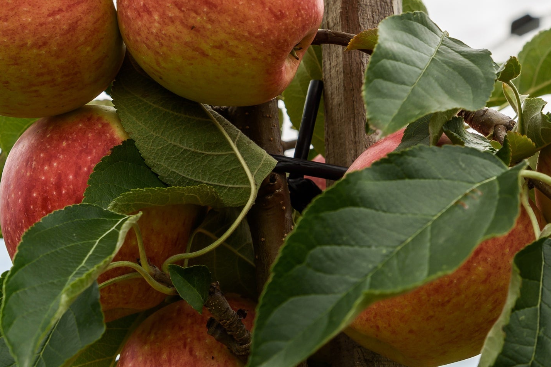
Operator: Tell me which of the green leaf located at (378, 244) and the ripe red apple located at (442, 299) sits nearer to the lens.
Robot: The green leaf is in front.
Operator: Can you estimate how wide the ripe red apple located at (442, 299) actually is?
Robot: Something like 0.080 m.
